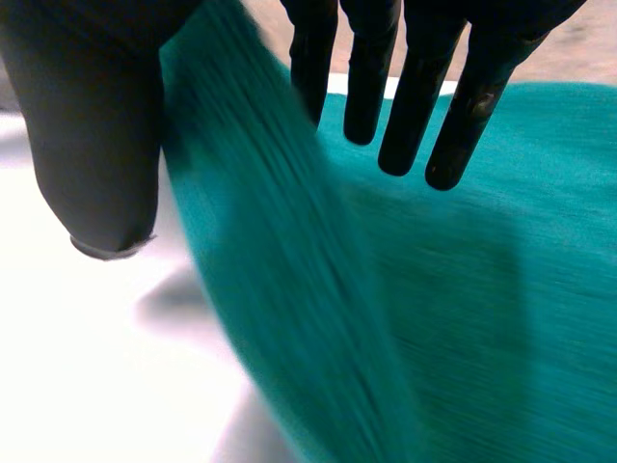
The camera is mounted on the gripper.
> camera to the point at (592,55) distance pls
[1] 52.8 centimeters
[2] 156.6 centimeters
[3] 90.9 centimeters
1
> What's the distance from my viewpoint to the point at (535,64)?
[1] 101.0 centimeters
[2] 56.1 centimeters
2
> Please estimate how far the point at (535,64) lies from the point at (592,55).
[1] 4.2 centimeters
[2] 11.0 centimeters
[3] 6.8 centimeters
3
